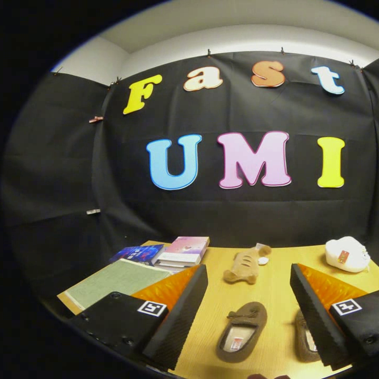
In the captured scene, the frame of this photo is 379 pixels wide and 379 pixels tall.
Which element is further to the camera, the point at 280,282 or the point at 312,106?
the point at 312,106

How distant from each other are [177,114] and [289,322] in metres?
1.130

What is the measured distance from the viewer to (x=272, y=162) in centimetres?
75.2

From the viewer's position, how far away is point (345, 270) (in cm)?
34.1

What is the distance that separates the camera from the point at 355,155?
1.905 ft

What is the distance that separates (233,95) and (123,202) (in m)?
1.004

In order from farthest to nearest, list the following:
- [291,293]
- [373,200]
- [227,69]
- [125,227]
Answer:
[125,227], [227,69], [373,200], [291,293]

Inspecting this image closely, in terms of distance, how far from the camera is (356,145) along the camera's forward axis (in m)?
0.573

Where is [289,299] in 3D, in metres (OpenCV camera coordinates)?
(0.247, 0.367, 0.336)

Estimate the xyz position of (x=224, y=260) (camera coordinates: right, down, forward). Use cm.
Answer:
(13.1, 34.8, 67.5)

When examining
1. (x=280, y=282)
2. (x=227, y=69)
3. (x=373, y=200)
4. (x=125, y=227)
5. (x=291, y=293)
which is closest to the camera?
(x=291, y=293)

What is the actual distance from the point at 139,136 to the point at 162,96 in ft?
1.045

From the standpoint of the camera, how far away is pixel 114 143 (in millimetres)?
1095

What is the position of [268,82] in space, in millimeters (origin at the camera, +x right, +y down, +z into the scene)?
(369, -711, 725)

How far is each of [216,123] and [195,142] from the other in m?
0.156

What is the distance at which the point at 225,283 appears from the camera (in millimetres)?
505

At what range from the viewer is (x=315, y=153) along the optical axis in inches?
26.41

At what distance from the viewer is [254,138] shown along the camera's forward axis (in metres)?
0.774

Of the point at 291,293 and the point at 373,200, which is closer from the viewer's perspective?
the point at 291,293

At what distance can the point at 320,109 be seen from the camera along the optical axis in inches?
24.81

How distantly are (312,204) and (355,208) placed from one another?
0.288 metres

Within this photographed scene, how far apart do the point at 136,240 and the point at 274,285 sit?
3.146ft

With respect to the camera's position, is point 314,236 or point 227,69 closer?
point 314,236
